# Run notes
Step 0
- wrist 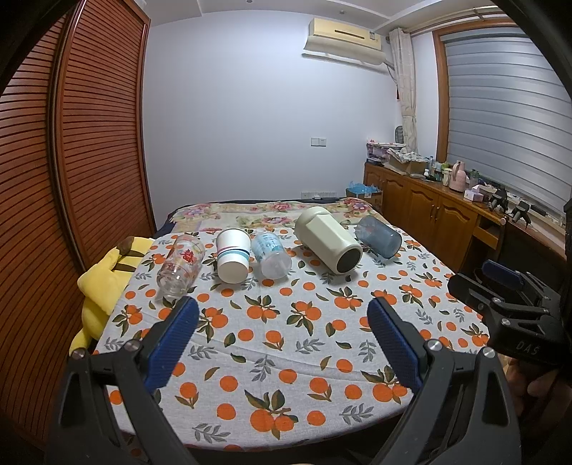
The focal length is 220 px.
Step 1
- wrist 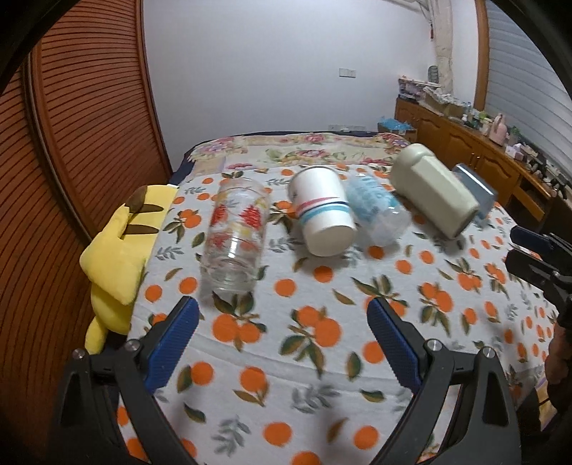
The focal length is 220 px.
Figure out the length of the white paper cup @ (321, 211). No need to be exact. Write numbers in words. four inches
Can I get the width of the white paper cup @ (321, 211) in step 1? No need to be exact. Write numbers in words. two inches
